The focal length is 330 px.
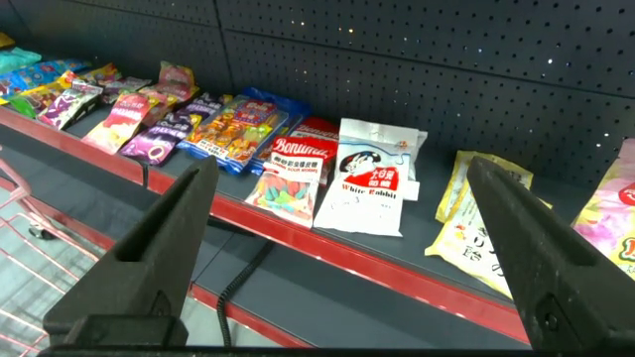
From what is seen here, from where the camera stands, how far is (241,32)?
69.1 centimetres

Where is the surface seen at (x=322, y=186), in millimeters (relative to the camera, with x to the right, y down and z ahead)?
(10, 11, 568)

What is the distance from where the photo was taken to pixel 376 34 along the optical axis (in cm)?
57.2

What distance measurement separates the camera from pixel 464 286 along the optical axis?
45.2 cm

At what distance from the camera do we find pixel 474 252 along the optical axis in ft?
1.515

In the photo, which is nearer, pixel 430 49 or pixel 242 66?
pixel 430 49

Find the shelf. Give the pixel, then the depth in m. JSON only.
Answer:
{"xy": [398, 267], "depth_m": 0.482}

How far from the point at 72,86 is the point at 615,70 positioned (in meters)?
1.086

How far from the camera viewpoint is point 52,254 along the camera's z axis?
1075 mm

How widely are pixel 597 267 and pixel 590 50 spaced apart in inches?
21.21

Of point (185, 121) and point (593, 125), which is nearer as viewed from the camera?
point (593, 125)

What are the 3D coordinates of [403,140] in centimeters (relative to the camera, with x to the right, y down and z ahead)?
(15.6, -7.3, 59.0)

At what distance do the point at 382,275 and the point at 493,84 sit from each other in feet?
1.202

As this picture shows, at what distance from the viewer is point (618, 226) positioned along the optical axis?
341 millimetres

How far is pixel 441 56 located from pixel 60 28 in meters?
1.100

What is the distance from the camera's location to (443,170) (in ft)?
2.021

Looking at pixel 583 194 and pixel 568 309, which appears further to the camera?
pixel 583 194

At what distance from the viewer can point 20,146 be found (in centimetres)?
131.7
